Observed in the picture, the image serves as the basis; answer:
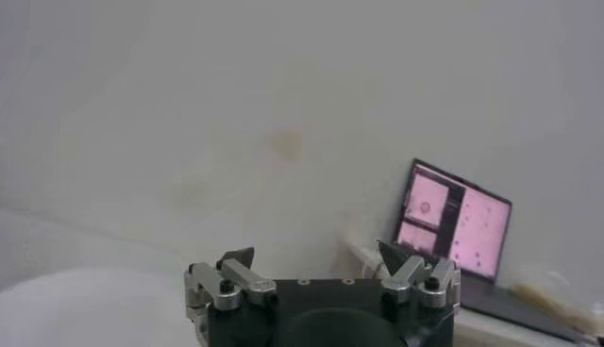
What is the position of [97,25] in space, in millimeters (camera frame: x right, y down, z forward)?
(-426, -316, 634)

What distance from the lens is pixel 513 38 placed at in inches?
34.50

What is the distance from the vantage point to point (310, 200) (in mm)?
769

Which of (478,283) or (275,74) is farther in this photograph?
(478,283)

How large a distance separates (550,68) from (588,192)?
43.2cm

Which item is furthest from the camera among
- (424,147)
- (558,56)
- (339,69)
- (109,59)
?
(558,56)

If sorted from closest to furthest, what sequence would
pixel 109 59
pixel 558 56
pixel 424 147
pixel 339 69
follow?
pixel 109 59 → pixel 339 69 → pixel 424 147 → pixel 558 56

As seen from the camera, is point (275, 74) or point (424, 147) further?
point (424, 147)

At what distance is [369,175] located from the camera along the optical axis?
802 millimetres

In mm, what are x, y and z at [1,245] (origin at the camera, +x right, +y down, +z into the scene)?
(-469, 103, 477)

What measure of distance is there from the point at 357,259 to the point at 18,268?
667 millimetres

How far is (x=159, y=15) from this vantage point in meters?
0.657

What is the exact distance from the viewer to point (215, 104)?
0.690m

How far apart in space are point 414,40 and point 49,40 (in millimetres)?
820

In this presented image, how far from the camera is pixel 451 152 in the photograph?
0.858 m

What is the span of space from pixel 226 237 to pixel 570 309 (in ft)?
3.091

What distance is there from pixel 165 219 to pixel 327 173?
38.9cm

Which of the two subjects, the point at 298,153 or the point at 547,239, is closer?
the point at 298,153

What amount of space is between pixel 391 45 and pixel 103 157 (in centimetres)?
71.6

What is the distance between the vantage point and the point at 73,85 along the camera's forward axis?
63.2 cm

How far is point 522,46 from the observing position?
88.7 centimetres

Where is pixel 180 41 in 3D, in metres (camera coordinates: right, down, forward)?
(-0.268, -0.299, 0.668)

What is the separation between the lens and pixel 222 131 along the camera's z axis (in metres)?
0.699
